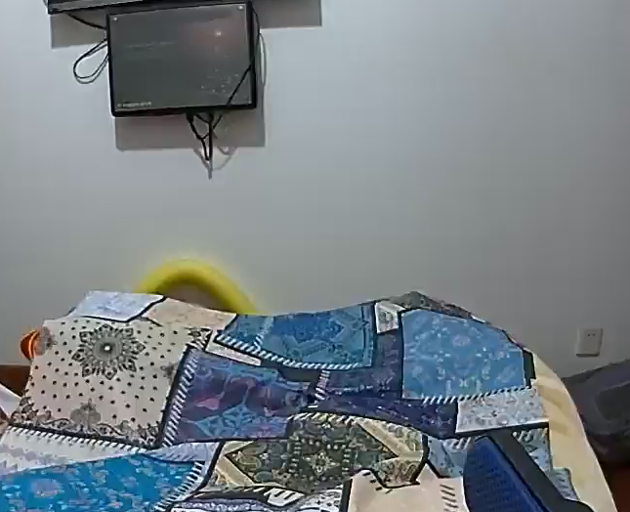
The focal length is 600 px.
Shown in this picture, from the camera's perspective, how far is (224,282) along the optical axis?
5.578 ft

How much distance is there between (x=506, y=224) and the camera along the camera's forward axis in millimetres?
1699

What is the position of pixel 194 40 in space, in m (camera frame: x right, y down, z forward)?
(-0.298, -0.564, 1.484)

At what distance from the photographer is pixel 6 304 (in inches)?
67.42

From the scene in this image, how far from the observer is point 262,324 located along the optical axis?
3.430 feet

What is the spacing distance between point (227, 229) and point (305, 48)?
54.8 centimetres

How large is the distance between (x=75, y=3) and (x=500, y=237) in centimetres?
136.1

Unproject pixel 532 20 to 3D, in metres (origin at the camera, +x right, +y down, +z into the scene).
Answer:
(0.647, -0.664, 1.564)

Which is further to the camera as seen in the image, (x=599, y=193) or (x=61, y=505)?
(x=599, y=193)

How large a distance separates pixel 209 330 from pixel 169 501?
0.439 m

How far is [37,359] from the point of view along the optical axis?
824 millimetres

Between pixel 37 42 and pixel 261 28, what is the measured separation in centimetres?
65.0

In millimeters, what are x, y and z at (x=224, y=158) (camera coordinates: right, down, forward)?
(-246, -268, 1635)

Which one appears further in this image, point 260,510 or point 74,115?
point 74,115

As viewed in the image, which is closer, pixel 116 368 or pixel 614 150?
pixel 116 368

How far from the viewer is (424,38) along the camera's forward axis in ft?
5.159

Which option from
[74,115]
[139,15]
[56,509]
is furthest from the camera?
[74,115]

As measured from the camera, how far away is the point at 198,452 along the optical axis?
0.664 metres

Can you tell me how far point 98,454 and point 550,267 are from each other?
1.440m

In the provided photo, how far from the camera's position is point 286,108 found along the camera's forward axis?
1.607 metres

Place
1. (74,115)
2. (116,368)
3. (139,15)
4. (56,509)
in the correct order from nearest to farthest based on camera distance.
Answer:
(56,509) < (116,368) < (139,15) < (74,115)

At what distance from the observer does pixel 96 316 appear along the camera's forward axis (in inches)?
35.24

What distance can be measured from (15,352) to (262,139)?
1035 millimetres
